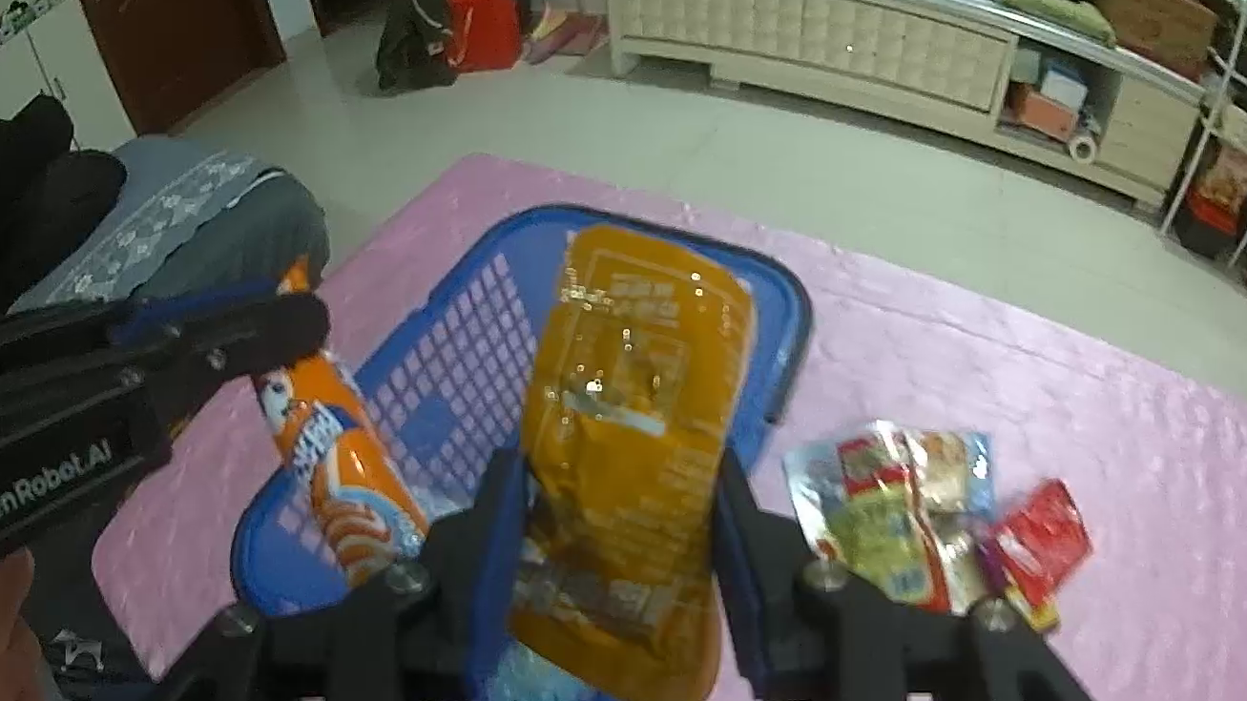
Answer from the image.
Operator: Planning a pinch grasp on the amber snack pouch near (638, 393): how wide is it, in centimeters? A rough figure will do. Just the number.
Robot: 4
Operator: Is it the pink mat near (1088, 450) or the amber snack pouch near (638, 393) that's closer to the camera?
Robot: amber snack pouch
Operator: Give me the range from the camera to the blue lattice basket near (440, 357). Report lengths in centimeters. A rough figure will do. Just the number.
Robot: 29
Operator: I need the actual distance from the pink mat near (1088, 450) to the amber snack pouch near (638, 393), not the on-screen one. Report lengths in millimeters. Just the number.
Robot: 395
